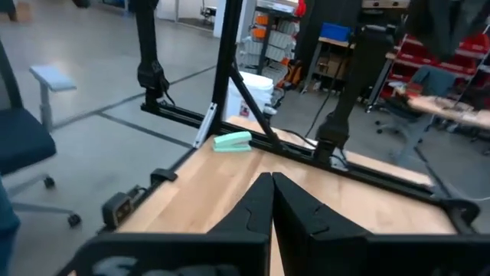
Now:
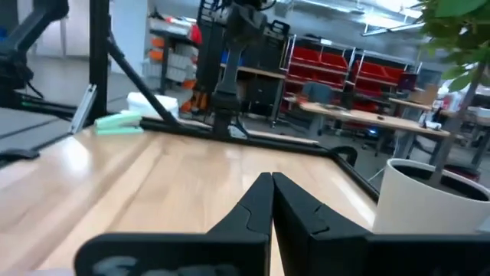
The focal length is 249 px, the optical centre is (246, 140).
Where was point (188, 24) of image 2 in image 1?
[295, 1]
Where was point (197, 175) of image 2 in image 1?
hidden
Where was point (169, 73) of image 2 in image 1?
[269, 52]
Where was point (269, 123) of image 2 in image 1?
[364, 106]
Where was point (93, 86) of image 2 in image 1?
[214, 104]
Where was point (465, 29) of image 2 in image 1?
out of view
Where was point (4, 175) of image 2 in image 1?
[158, 197]
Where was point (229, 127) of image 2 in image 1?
[330, 158]
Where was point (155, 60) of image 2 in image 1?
[256, 38]
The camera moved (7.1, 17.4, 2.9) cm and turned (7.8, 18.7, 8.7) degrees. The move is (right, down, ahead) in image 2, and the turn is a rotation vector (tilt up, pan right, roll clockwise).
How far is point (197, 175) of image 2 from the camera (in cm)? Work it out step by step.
Match in image 1: hidden, so can't triangulate
Estimated depth ≈ 52.4 cm
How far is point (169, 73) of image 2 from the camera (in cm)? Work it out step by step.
Match in image 1: (269, 52)
Lens distortion: small
Corrected for the turn = (269, 52) rotated by (-7.8, -18.7, -8.7) degrees = (176, 90)
Shift in y = 90 - 73 = 17 px
Pixels from centre = 90 - 140 = -50 px
Depth = (focal length · move down - pixels from centre · move ahead) / shift = (249 · 17.4 - (-50) · 2.9) / 17 = (4332.6 - (-145)) / 17 = 4477.6 / 17 = 263.4 cm
